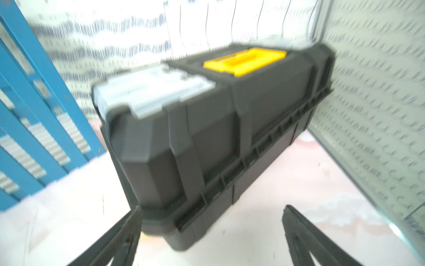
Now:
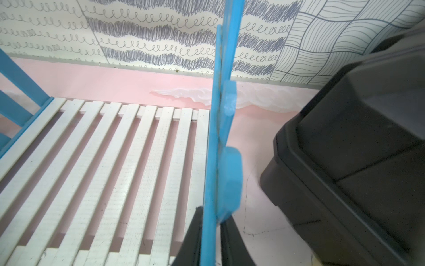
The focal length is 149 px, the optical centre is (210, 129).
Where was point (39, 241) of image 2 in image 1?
out of view
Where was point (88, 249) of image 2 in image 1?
out of view
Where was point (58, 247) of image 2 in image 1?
out of view
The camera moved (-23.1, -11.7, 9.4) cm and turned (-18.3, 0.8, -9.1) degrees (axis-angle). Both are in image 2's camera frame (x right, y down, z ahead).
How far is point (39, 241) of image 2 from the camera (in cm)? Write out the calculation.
Match in image 1: out of view, so can't triangulate
Depth ≈ 15.3 cm
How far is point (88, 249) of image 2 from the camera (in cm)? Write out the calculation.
Match in image 1: out of view, so can't triangulate
Depth ≈ 15.5 cm
